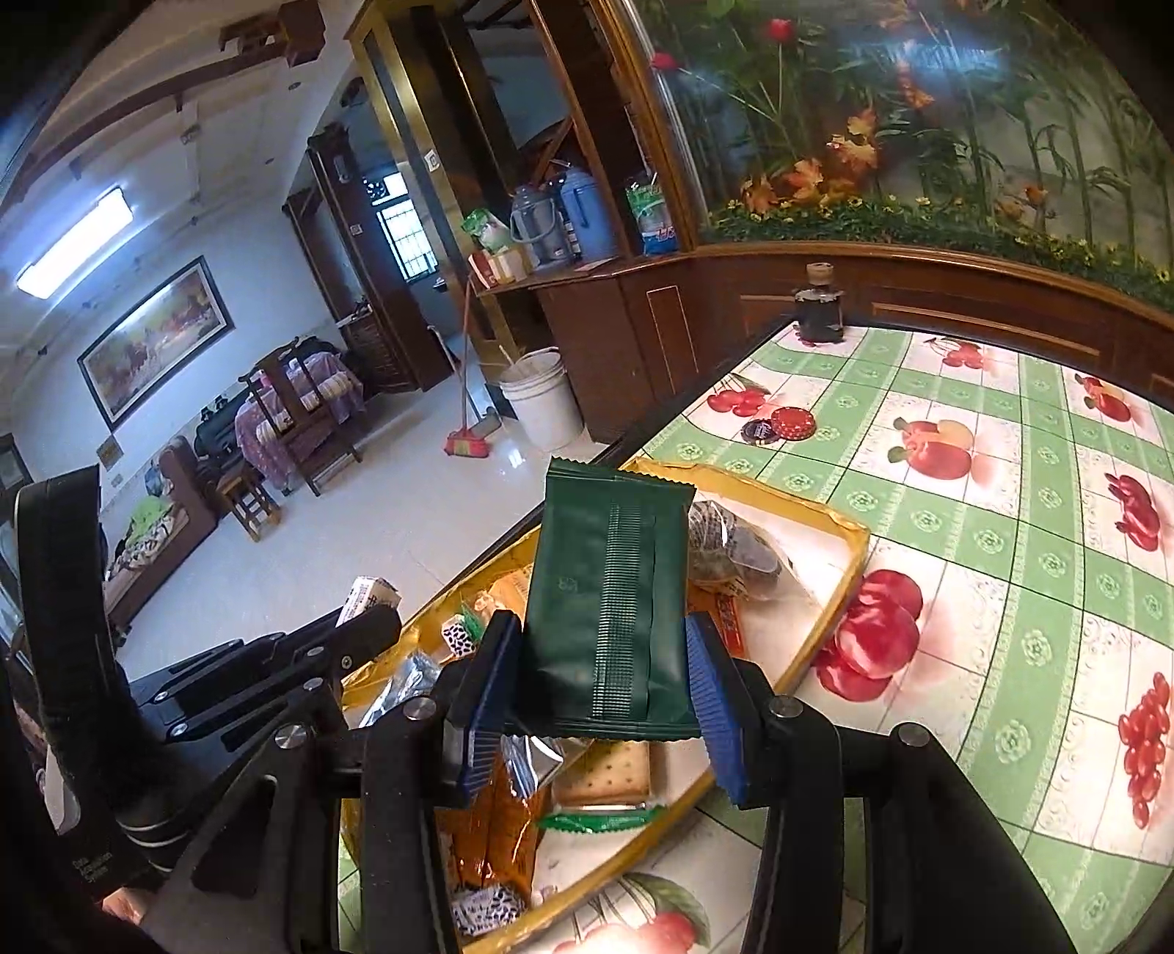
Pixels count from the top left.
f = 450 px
- Tell me if the dark green packet at 601,671 is wider than 3 cm. (Y/N)
- Y
- Looking at this photo, what's the depth of the yellow tray? Roughly is fine. Tell me briefly.
- I'd say 23 cm.
- Check which of the dark green packet at 601,671 and the dark bottle is farther from the camera. Tell me briefly.
- The dark bottle is farther.
- Kindly provide the distance between the dark green packet at 601,671 and the yellow tray at 825,544. Roughly is fine. Tell me briefly.
- ~18 cm
